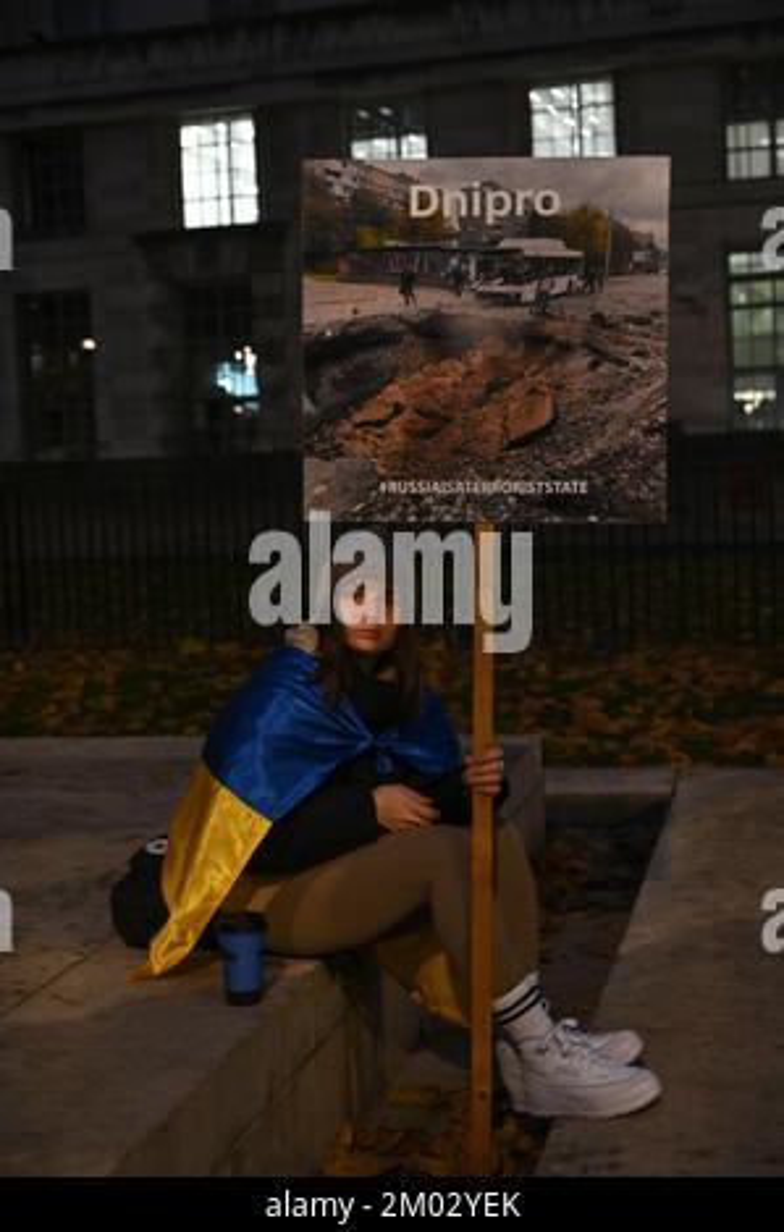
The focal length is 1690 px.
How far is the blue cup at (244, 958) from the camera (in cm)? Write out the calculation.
Endpoints: (239, 913), (246, 1005)
Actual size ≈ 23.6 cm
Size in pixels = √((246 − 239)² + (1005 − 913)²) = 92 px
Depth = focal length × actual size / size in pixels = 1690 × 23.6 / 92 = 433.5 cm
